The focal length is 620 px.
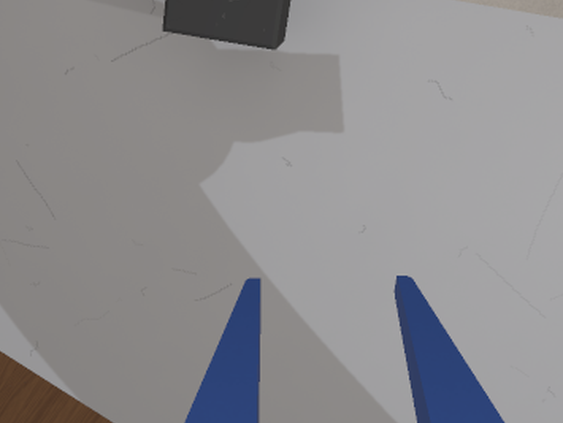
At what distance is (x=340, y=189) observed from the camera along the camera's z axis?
218mm

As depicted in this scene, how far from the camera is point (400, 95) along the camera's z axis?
0.205 meters

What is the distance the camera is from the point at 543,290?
0.738 ft

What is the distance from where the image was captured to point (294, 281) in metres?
0.233

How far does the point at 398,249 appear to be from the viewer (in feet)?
0.736

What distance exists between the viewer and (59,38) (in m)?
0.208
